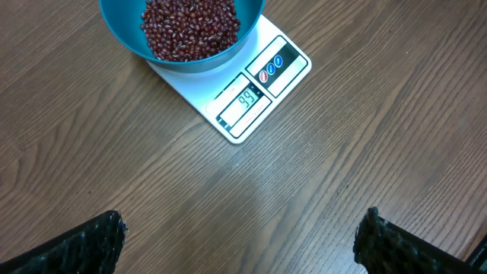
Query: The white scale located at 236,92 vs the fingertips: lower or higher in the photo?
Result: higher
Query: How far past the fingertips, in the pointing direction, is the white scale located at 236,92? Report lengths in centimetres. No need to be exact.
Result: 24 cm
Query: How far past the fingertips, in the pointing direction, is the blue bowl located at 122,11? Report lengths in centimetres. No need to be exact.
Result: 23 cm
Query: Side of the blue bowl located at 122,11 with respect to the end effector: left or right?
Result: left
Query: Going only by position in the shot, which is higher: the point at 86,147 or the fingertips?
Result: the point at 86,147
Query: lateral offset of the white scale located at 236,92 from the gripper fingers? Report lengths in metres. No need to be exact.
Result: left: 0.01 m
